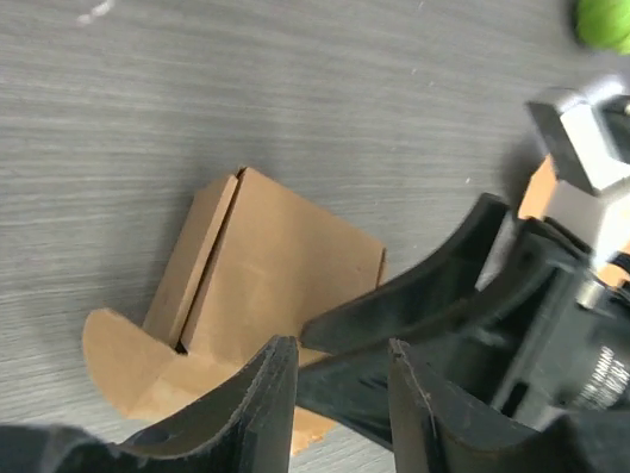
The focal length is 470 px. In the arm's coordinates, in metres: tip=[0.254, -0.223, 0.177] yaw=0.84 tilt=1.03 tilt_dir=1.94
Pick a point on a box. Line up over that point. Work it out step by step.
Box: at (267, 280)
Going straight down, the gripper lands at: (226, 325)
Gap right in the picture ≈ 0.024 m
Gap up in the picture ≈ 0.021 m
Picture right, in the arm's axes = (cos(yaw), sin(yaw)) = (cos(0.84), sin(0.84)) = (0.667, 0.745)
Picture up, in the arm's axes = (-sin(yaw), cos(yaw)) = (-0.745, 0.667)
Move = gap right × picture right + gap up × picture up = 0.024 × (0.667, 0.745) + 0.021 × (-0.745, 0.667) = (0.000, 0.032) m
Target = tip + move = (0.254, -0.223) + (0.000, 0.032) = (0.254, -0.191) m
Length of the move = √(0.000² + 0.032²) = 0.032 m
Lined up before moving (within 0.02 m)? 0.032 ≥ 0.02, so no
